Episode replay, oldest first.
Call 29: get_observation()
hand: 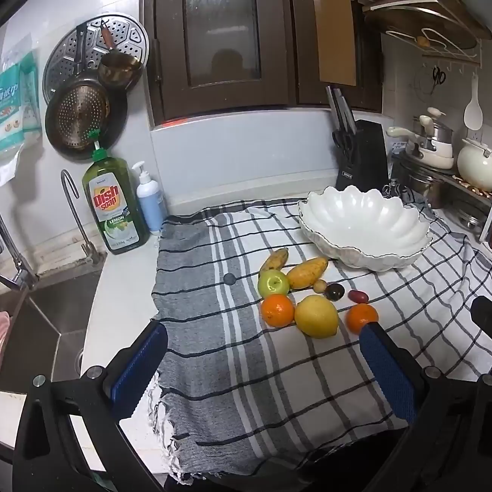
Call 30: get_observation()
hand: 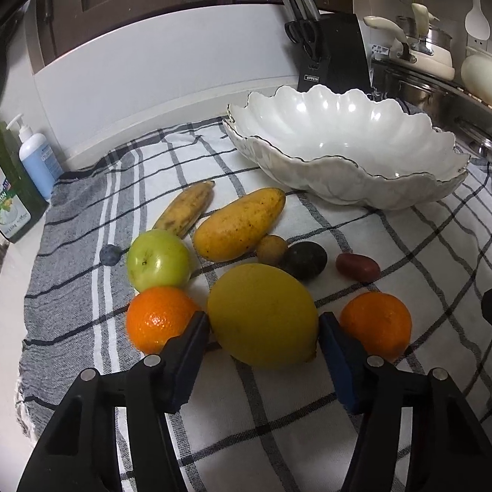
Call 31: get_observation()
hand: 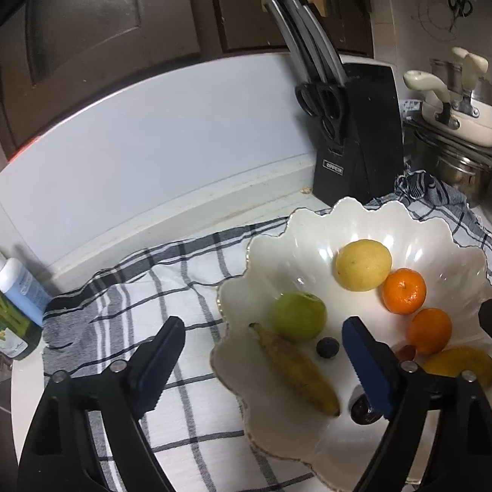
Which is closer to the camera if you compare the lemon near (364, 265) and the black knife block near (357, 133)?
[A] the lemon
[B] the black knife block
[A]
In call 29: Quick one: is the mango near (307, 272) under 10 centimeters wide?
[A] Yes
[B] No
[A]
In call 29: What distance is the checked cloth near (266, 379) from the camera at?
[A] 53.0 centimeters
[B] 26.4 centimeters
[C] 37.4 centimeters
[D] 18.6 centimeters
[B]
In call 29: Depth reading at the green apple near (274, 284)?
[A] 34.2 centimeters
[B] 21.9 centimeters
[A]
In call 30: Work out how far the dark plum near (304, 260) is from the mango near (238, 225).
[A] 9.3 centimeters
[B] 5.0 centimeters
[B]
